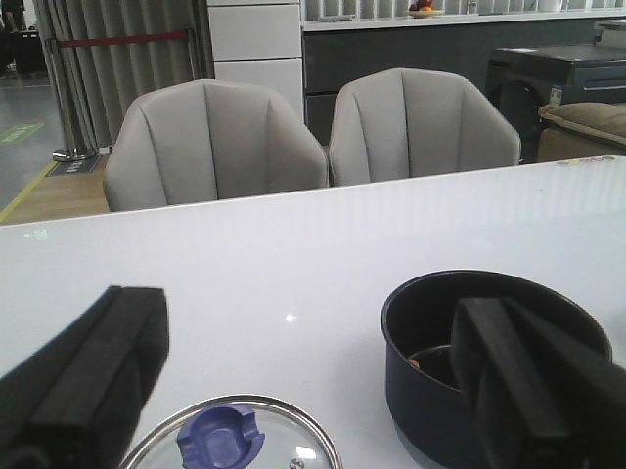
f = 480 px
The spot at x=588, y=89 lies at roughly 1.964 m from the camera.
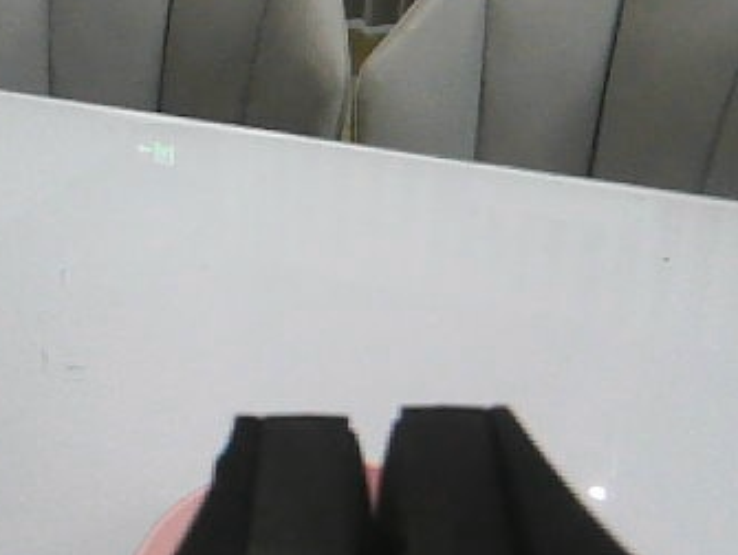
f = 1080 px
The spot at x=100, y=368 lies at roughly 0.589 m from the camera.
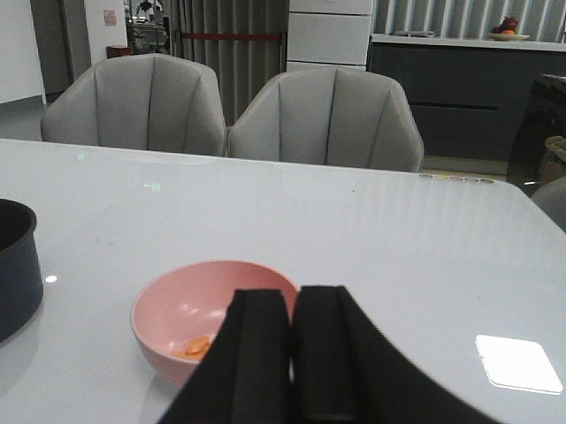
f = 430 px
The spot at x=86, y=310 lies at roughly 0.431 m from the camera.
